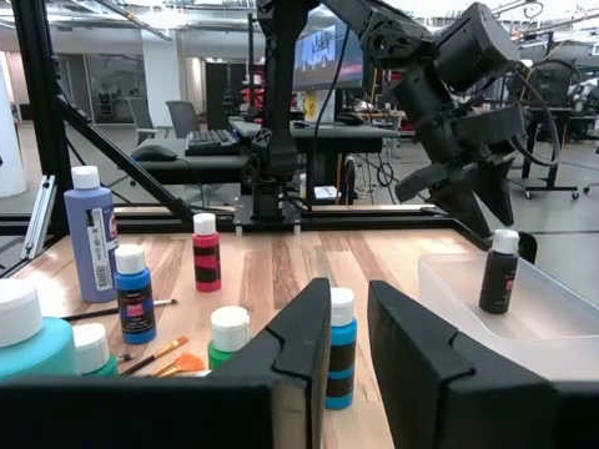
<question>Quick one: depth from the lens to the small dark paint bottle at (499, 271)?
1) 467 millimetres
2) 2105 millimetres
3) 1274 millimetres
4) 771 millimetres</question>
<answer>1</answer>
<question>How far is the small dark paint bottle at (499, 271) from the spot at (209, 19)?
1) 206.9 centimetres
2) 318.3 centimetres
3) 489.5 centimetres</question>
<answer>3</answer>
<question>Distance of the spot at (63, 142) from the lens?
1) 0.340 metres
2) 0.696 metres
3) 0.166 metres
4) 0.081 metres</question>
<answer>2</answer>
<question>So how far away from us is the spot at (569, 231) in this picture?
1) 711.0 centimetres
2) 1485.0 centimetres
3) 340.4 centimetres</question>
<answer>3</answer>
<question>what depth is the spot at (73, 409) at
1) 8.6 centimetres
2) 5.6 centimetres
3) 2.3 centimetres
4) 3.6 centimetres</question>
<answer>4</answer>
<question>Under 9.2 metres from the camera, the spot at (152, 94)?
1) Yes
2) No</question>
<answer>1</answer>
